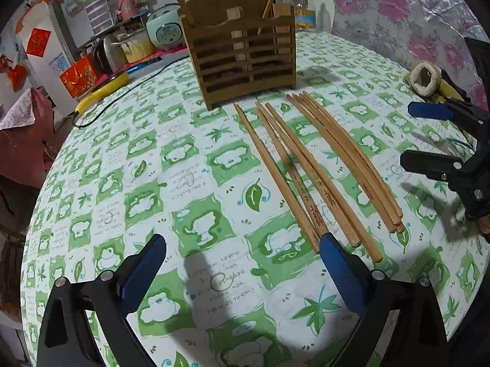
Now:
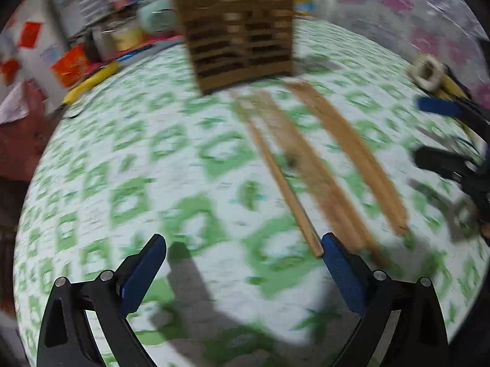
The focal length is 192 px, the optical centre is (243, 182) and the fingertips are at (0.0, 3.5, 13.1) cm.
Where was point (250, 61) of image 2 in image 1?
[255, 76]
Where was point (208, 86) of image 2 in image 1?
[216, 99]
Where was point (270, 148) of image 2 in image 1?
[273, 155]
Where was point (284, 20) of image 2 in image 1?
[285, 36]
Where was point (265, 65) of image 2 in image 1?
[269, 79]
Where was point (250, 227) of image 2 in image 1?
[254, 224]
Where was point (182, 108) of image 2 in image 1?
[192, 120]
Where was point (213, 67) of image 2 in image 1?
[220, 81]
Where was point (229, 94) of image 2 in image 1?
[235, 107]
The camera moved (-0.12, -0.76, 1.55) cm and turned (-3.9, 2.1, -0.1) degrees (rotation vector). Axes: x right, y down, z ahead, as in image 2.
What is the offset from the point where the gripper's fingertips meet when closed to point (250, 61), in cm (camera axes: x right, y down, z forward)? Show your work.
Same point in image 1: (255, 76)
Lens distortion: too large to triangulate
Depth ≈ 21.0 cm
Right of the camera ≈ 0.9 cm
Down from the camera ≈ -15.5 cm
Offset = (right, down, depth) − fingertips = (0.9, -15.5, 21.0) − (0.0, 3.5, 13.1) = (0.9, -19.0, 7.9) cm
Between the fingers? no
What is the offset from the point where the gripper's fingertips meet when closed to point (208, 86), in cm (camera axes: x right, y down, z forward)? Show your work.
Same point in image 1: (216, 99)
Lens distortion: too large to triangulate
Depth ≈ 21.6 cm
Right of the camera ≈ -4.4 cm
Down from the camera ≈ -12.1 cm
Offset = (right, down, depth) − fingertips = (-4.4, -12.1, 21.6) − (0.0, 3.5, 13.1) = (-4.4, -15.6, 8.5) cm
Between the fingers? no
